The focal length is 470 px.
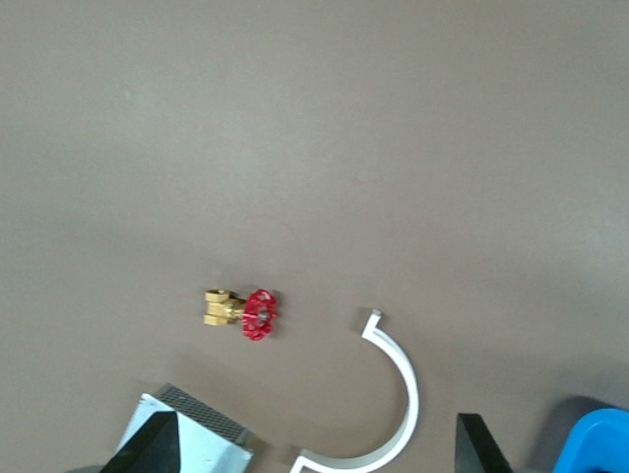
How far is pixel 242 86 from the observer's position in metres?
0.49

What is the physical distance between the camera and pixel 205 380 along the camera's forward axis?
52.0 centimetres

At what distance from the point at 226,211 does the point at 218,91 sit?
12.3 cm

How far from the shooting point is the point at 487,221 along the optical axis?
456 mm

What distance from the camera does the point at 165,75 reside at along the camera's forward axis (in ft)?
1.66

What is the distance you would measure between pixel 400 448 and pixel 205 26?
0.47 meters

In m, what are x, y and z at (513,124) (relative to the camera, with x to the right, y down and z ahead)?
(0.192, -0.108, 0.447)

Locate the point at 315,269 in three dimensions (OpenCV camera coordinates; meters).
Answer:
(0.002, 0.035, 0.491)

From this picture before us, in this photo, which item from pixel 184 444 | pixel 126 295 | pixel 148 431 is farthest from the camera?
pixel 126 295

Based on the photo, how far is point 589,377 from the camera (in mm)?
447

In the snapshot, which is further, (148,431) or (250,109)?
(250,109)

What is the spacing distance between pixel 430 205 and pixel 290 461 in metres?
0.32

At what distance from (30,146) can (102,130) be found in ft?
0.28

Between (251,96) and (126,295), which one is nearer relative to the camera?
(251,96)

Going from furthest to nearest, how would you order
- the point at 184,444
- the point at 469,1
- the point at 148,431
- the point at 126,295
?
the point at 126,295 > the point at 184,444 > the point at 469,1 > the point at 148,431

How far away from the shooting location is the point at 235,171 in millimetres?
499

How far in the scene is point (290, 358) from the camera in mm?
501

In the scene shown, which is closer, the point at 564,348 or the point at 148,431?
the point at 148,431

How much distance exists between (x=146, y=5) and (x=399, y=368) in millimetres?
450

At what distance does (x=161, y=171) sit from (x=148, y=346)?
19.3cm

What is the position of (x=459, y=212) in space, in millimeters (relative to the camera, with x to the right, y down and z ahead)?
(145, -23, 461)

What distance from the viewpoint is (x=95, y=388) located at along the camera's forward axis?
0.54m

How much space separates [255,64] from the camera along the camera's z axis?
0.49 meters
